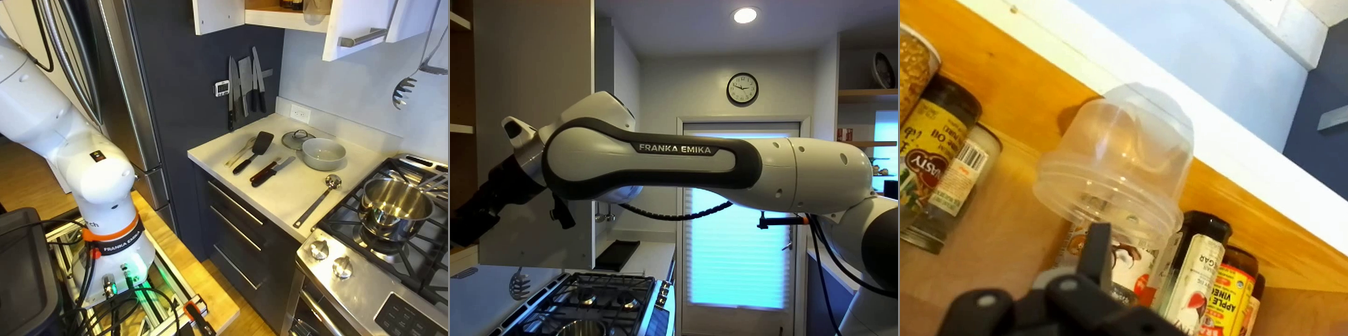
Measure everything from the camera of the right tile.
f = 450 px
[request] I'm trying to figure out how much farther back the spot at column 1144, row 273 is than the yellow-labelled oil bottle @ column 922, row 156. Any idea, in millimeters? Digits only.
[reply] 79
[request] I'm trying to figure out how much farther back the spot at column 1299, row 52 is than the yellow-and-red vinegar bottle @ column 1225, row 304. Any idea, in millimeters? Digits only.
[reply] 355
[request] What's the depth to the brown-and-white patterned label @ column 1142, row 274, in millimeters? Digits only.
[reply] 477
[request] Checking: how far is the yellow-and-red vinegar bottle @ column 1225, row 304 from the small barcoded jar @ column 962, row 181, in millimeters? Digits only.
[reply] 313
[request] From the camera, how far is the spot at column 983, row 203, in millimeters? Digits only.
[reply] 556
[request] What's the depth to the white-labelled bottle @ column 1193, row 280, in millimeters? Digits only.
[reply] 437
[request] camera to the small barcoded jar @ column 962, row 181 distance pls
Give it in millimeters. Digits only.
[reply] 478
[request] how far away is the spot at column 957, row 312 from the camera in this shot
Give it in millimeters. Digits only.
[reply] 106
